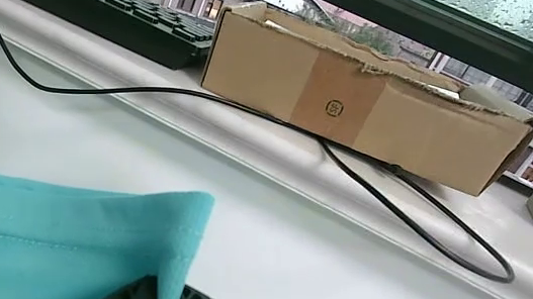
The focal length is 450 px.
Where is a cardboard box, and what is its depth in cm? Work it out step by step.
Location: (351, 93)
Edge pixels: (215, 39), (511, 158)
Size in the image = √((511 - 215)² + (158 - 39)²) = 319 px
Real size ≈ 19.2 cm
Depth = focal length × real size / size in the image = 450 × 19.2 / 319 = 27.1 cm
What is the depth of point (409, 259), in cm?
29.5
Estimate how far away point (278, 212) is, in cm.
31.5
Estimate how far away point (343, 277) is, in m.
0.320
